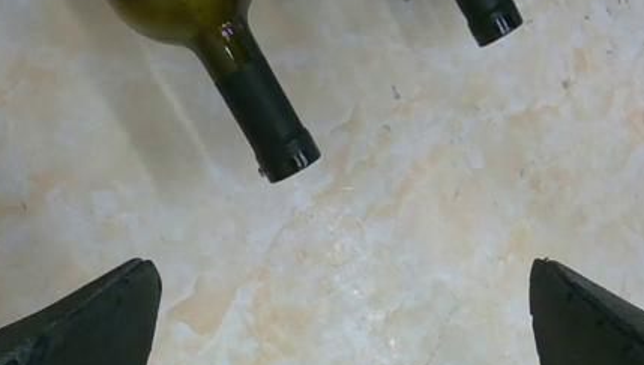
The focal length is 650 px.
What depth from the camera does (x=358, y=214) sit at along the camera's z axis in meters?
0.418

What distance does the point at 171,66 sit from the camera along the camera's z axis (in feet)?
1.250

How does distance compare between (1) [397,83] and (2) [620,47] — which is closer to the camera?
(1) [397,83]

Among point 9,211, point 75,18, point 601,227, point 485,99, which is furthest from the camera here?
point 601,227

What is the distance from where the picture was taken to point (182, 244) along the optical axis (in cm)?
37.2

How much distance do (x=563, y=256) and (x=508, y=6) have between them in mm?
206

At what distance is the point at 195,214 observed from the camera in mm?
377

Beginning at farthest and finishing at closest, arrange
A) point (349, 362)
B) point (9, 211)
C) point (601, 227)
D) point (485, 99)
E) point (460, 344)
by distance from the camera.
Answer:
point (601, 227) → point (485, 99) → point (460, 344) → point (349, 362) → point (9, 211)

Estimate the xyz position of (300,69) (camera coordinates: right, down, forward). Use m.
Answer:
(-0.013, -0.071, 0.413)

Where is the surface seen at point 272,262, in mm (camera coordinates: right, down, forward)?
(-30, 48, 392)

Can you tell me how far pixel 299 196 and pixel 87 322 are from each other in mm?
297

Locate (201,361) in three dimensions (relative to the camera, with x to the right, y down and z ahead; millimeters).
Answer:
(-68, 102, 369)

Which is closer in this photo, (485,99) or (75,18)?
(75,18)

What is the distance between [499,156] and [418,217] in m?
0.083

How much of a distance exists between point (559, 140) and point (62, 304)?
1.468 feet

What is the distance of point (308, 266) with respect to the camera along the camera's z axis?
0.401 m

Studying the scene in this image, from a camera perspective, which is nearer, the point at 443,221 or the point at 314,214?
the point at 314,214

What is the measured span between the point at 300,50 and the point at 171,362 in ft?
0.670

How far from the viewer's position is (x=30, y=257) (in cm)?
34.0

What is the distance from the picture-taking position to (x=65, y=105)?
356 millimetres

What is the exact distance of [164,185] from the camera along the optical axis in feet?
1.220

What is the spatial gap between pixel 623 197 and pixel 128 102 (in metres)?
0.384

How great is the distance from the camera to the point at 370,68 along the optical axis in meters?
0.434
